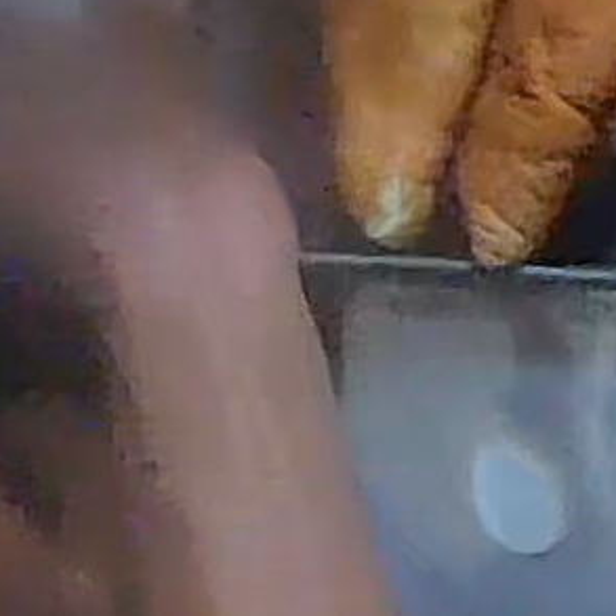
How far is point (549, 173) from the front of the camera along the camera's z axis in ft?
1.442

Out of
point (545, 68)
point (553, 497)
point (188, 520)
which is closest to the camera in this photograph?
point (188, 520)

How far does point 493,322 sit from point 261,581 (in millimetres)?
225

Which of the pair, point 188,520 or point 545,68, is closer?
point 188,520

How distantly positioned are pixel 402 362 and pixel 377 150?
96 mm

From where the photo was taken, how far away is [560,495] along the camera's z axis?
49.6 centimetres

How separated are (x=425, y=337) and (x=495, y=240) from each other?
8.2cm

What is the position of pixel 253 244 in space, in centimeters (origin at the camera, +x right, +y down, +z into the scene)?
(-1.4, -1.6, 34.0)

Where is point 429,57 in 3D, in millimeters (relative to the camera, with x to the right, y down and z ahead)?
(42, -86, 457)

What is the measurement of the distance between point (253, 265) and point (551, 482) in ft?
0.664

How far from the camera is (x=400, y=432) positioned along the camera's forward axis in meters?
0.520

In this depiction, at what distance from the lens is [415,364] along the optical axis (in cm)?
52.2

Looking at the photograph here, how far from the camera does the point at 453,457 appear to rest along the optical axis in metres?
0.522

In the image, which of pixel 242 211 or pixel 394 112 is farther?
pixel 394 112

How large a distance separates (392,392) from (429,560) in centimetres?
6.6

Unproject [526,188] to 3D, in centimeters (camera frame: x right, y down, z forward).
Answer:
(7.3, -4.0, 44.1)

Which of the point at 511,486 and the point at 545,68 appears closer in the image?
the point at 545,68

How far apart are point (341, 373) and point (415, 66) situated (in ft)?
0.414

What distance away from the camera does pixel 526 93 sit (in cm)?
43.9

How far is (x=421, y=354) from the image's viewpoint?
1.715 feet

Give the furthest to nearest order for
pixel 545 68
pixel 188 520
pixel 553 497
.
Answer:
pixel 553 497
pixel 545 68
pixel 188 520

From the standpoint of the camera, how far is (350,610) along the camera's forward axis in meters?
0.332

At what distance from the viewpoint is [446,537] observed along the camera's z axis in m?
0.517
